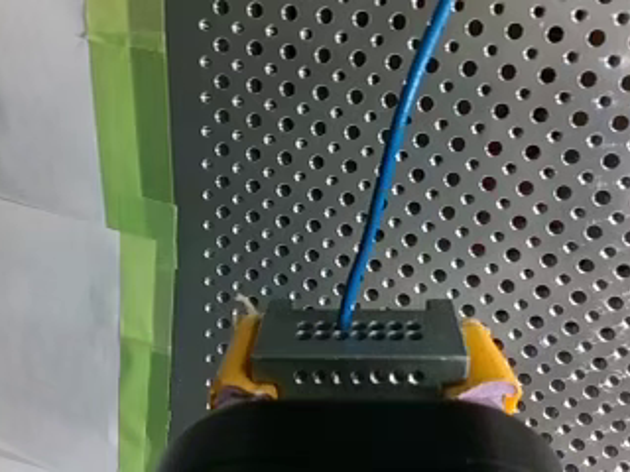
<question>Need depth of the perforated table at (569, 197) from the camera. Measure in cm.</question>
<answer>Roughly 32.0 centimetres from the viewpoint.</answer>
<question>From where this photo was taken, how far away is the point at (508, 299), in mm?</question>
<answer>348 millimetres or so.</answer>
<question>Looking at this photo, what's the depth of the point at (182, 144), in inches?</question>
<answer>Depth: 14.7 inches.</answer>
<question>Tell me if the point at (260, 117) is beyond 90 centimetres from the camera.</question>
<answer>No</answer>
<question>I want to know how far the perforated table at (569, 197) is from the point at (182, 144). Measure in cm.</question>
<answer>About 23.1 centimetres, straight-line.</answer>
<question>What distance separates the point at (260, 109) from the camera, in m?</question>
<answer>Approximately 0.353 metres.</answer>
